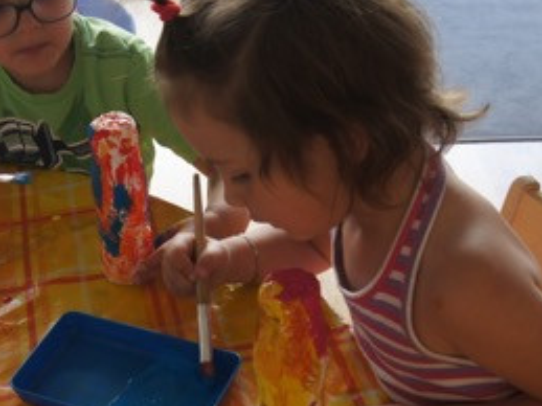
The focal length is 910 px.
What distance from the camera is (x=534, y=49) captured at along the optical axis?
3.16m

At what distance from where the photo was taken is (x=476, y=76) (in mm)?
3002

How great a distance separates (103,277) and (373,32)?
0.38 metres

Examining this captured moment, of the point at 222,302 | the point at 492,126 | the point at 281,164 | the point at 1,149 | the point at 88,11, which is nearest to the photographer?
the point at 281,164

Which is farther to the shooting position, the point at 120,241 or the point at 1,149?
the point at 1,149

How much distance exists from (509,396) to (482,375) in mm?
32

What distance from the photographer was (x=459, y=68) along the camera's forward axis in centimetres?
304

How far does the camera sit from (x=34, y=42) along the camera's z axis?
47.9 inches

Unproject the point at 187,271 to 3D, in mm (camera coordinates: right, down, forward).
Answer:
(-83, 67, 900)

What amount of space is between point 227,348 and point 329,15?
312mm

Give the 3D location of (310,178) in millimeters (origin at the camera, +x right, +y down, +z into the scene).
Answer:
(32, -19, 769)

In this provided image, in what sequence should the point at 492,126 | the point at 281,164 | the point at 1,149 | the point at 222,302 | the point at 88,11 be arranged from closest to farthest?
the point at 281,164 → the point at 222,302 → the point at 1,149 → the point at 492,126 → the point at 88,11

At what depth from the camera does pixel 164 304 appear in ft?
2.95

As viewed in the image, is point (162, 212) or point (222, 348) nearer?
point (222, 348)

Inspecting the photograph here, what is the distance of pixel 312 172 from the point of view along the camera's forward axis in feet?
2.52

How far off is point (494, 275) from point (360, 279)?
0.50 ft

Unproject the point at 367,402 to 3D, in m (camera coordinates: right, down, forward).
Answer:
(0.08, 0.17, 0.79)

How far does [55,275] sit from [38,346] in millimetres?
133

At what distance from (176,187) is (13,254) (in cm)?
151

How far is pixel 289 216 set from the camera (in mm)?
800

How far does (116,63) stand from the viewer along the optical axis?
1325 mm

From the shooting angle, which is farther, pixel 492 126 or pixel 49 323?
pixel 492 126

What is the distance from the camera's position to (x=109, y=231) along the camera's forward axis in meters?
0.91
